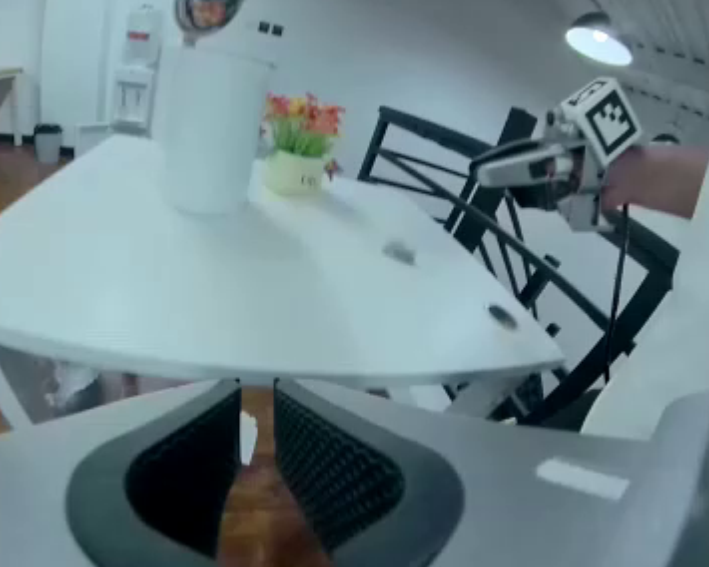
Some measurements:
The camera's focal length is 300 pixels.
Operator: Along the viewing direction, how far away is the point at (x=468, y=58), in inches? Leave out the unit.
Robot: 106.1
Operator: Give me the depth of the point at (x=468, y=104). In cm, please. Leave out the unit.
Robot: 302.5
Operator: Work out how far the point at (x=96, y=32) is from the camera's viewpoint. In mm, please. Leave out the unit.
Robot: 1202
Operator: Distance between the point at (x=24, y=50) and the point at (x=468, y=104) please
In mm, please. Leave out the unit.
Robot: 4449
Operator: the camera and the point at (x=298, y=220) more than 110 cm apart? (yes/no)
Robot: No
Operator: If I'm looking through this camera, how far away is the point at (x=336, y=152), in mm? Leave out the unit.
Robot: 2885
